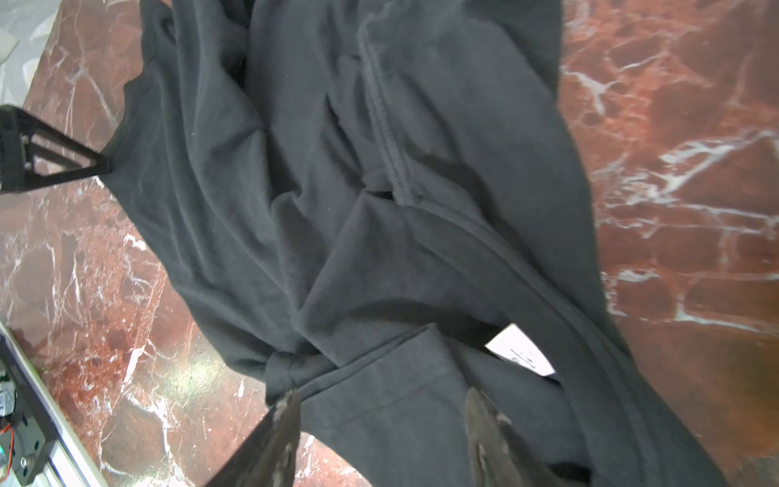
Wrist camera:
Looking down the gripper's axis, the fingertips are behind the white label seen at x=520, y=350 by 1.9in.
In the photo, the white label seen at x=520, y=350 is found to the right of the gripper.
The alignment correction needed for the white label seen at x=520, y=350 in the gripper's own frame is 3.1in to the right and 1.2in down.
